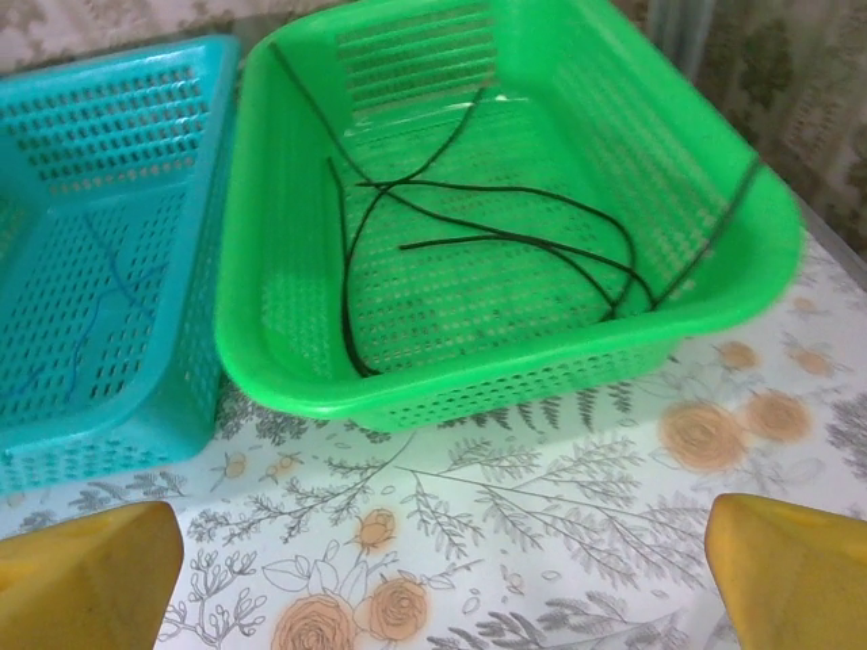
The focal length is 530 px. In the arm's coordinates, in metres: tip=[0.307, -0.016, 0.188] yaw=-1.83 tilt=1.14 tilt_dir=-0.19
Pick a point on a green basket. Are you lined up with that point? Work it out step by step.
Green basket: pixel (480, 325)
Going straight down, the gripper lands: below the image
Offset right in the image ≈ 0.003 m
Offset up in the image ≈ 0.181 m
Image right, in the arm's axes = (cos(yaw), sin(yaw)) = (cos(-1.83), sin(-1.83)) = (-0.256, -0.967)
Image up, in the arm's axes = (-sin(yaw), cos(yaw)) = (0.967, -0.256)
Move = offset right × image right + offset up × image up = 0.003 × (-0.256, -0.967) + 0.181 × (0.967, -0.256) = (0.174, -0.049) m
New position = tip + move = (0.307, -0.016) + (0.174, -0.049) = (0.481, -0.065) m
Length of the move = √(0.174² + (-0.049)²) = 0.181 m
Lined up (within 0.02 m)? 0.181 ≥ 0.02, so no
